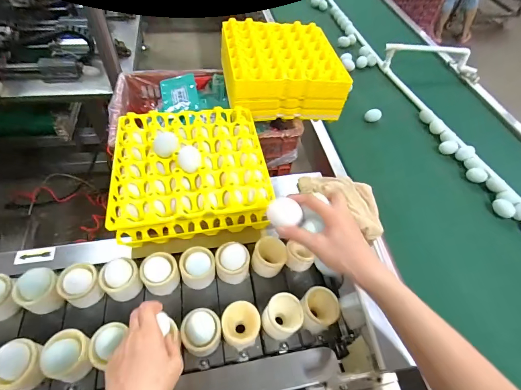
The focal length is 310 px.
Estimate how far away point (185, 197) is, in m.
0.58
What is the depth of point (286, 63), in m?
0.77
